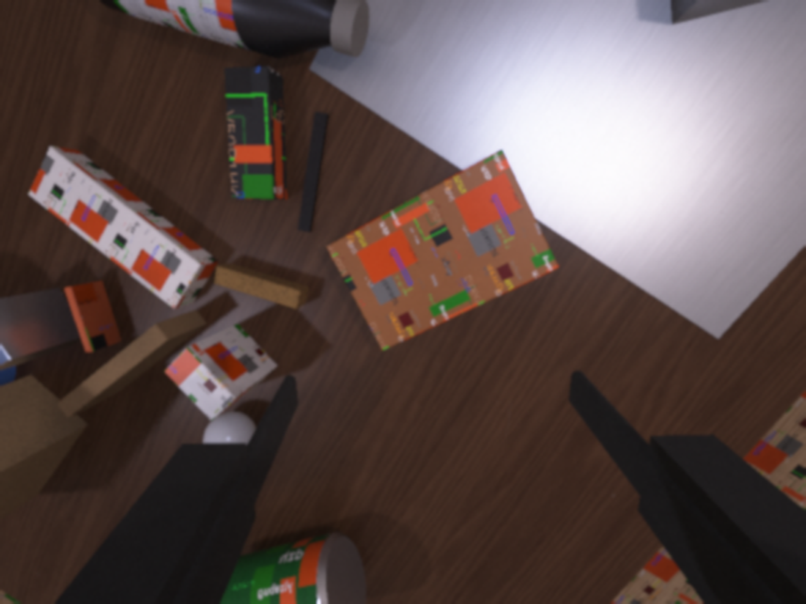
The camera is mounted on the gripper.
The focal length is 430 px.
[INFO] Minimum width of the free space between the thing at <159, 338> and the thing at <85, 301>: 1.8 cm
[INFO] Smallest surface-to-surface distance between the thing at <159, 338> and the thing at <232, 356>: 1.8 cm
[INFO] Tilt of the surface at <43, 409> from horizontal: 90 deg
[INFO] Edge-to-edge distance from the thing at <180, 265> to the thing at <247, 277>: 0.9 cm
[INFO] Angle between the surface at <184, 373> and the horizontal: 0 deg
